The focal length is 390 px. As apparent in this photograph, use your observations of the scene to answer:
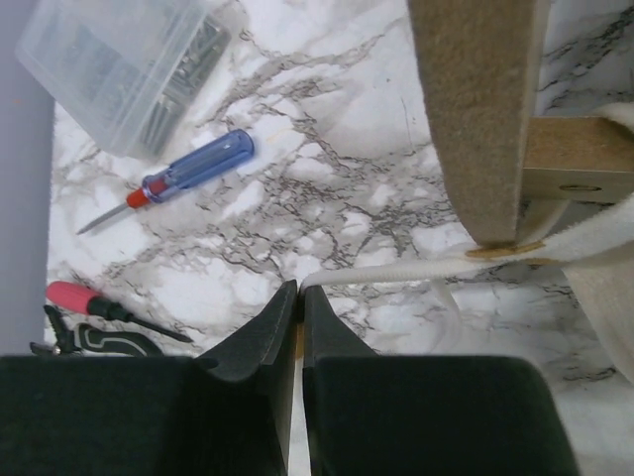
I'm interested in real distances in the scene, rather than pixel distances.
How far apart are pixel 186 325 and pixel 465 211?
0.258m

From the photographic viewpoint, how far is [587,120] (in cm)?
8.6

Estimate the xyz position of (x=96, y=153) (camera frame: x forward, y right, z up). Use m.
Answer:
(0.370, -0.215, 0.086)

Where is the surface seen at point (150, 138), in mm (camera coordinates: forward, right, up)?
(313, -138, 85)

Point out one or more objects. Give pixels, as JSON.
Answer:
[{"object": "white tie string", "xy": [396, 271]}]

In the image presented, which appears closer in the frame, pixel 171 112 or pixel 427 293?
pixel 427 293

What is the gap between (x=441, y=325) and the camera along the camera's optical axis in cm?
21.3

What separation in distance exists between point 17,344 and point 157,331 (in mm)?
197

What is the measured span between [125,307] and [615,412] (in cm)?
33.6

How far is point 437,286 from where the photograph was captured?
216 mm

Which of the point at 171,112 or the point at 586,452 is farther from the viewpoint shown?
the point at 171,112

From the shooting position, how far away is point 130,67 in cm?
30.8

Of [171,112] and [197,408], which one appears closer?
[197,408]

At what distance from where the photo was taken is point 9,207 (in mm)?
396

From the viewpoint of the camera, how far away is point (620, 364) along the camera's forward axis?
4.69 inches

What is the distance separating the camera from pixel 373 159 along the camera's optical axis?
0.241 metres

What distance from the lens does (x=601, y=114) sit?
8.6 cm

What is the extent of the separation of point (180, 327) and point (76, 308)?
0.105 meters
